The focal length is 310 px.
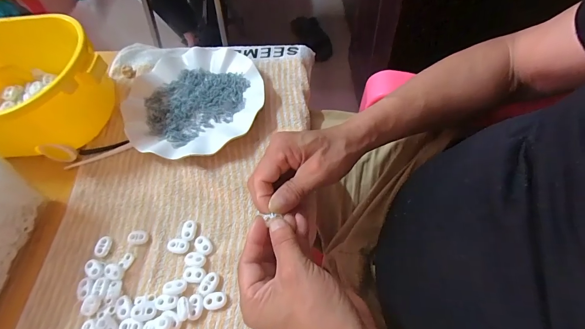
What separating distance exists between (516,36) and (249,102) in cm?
32.5

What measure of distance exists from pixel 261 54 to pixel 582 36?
36.9cm

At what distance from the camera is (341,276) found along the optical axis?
14.02 inches

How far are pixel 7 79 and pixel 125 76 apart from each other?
0.530 ft

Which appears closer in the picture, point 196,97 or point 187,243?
point 187,243

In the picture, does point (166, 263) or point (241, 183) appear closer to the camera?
point (166, 263)

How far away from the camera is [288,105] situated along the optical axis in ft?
1.38

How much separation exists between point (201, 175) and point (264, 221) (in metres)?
0.12

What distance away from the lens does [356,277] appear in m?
0.35

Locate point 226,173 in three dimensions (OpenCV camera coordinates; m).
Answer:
(-0.080, 0.011, 0.373)

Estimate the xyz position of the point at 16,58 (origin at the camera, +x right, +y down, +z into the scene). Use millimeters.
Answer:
(-385, -149, 432)

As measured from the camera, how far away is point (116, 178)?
37.7 centimetres

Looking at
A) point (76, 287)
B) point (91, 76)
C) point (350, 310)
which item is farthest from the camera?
point (91, 76)

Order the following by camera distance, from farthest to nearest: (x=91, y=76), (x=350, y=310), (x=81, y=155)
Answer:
(x=81, y=155), (x=91, y=76), (x=350, y=310)

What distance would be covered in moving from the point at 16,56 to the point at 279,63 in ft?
1.20

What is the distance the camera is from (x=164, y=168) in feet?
1.26

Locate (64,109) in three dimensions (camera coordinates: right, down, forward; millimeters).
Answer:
(-256, -62, 347)

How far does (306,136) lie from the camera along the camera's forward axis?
294mm

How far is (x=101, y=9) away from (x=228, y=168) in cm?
135.3

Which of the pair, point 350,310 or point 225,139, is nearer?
point 350,310

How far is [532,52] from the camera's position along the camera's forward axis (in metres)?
0.32

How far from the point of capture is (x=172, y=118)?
0.41 metres

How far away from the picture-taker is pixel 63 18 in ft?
1.26
